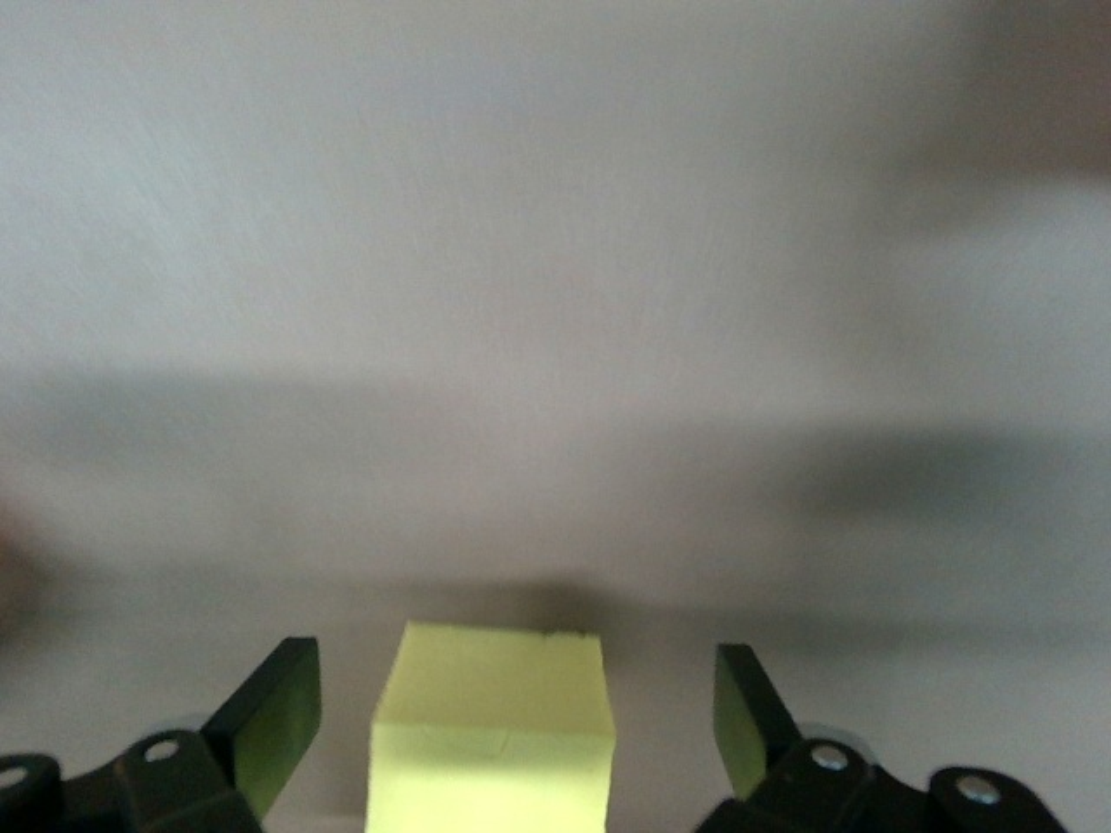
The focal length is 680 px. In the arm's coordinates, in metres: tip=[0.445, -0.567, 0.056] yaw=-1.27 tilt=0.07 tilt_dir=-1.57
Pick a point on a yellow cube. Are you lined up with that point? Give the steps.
Yellow cube: at (493, 724)
Spot straight below the gripper: (518, 591)
Gap right in the image ≈ -0.007 m
Gap up in the image ≈ -0.016 m
Image right, in the arm's axes = (cos(yaw), sin(yaw)) = (cos(-1.27), sin(-1.27)) = (0.296, -0.955)
Image up, in the arm's axes = (-sin(yaw), cos(yaw)) = (0.955, 0.296)
Move = gap right · image right + gap up · image up = -0.007 · (0.296, -0.955) + (-0.016) · (0.955, 0.296) = (-0.017, 0.002) m
Goal = tip + move = (0.445, -0.567) + (-0.017, 0.002) = (0.428, -0.565) m
Distance to move = √((-0.017)² + 0.002²) = 0.017 m
Lined up (within 0.02 m)? 0.017 < 0.02, so yes
